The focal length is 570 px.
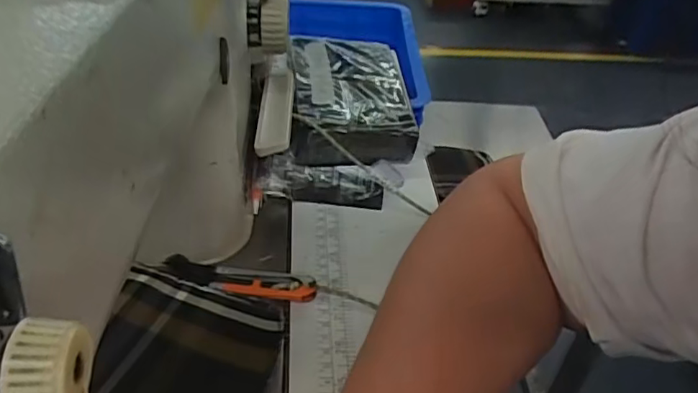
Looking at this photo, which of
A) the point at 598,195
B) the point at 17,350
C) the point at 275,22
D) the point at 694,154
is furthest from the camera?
the point at 275,22

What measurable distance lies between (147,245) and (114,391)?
0.097 m

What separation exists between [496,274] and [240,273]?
0.546 feet

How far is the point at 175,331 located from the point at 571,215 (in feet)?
0.769

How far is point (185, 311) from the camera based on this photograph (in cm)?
34.7

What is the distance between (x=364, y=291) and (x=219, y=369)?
0.105m

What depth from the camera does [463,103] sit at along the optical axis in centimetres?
102.7

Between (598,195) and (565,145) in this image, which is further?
(565,145)

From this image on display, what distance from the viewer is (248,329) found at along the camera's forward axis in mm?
339

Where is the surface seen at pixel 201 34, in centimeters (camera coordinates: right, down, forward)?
(-7.3, -8.0, 28.0)

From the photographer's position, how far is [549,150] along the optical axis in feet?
1.093

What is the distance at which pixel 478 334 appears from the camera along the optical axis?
277mm

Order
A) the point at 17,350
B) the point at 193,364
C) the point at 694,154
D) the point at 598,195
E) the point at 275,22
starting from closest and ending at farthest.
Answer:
the point at 17,350 → the point at 694,154 → the point at 598,195 → the point at 193,364 → the point at 275,22

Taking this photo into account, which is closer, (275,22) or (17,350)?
(17,350)

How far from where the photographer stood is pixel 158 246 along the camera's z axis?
373 millimetres

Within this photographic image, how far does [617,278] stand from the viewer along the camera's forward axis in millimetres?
284

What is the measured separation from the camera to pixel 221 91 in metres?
0.307

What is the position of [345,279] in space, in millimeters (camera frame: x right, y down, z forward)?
(-2, 56, 382)

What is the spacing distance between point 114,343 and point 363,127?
0.218m

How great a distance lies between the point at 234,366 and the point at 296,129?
17.1cm

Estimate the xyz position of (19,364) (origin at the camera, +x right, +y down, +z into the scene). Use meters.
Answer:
(-0.046, 0.024, 0.080)

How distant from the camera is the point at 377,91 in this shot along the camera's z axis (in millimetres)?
449
